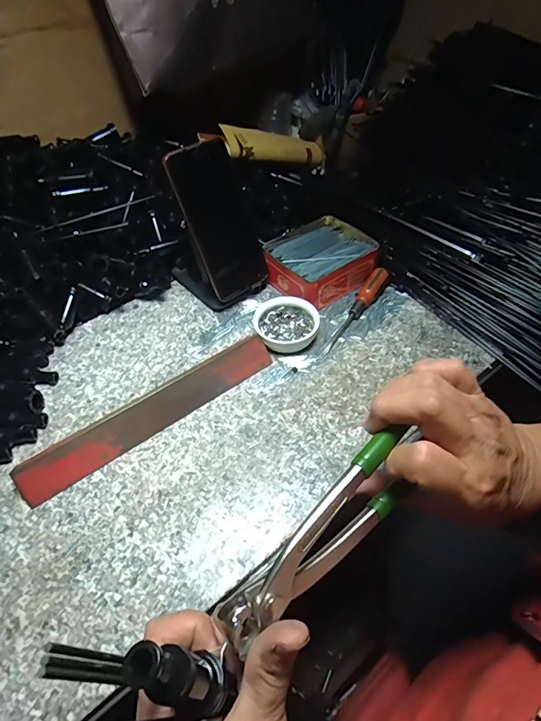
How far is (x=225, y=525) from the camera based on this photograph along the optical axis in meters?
0.345

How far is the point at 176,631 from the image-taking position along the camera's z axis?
19.7 cm

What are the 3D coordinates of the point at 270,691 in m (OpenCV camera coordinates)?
(0.000, 0.142, 0.180)

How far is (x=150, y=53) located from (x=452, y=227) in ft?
1.437

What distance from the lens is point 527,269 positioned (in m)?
0.494

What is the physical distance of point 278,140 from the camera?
27.16 inches

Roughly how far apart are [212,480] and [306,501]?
0.277 ft

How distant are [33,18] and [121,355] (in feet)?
1.421

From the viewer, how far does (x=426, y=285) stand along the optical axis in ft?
1.695

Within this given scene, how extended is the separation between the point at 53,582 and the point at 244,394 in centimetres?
22.4

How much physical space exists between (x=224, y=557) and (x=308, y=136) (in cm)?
68.8

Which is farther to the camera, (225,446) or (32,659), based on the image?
(225,446)

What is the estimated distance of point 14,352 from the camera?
0.463 metres

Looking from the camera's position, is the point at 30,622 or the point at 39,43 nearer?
the point at 30,622

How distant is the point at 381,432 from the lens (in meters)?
0.238

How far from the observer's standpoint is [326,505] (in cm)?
21.8

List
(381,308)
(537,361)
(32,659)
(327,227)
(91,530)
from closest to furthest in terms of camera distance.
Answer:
(32,659) → (91,530) → (537,361) → (381,308) → (327,227)

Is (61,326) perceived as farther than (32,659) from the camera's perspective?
Yes

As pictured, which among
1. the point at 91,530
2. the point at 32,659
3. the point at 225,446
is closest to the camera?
the point at 32,659

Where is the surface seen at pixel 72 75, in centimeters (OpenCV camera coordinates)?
(-26.8, -38.6, 57.0)

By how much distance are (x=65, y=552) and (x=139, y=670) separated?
0.236m

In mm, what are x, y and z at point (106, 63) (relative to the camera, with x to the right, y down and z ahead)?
(-228, -413, 585)

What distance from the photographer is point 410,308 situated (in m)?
0.514
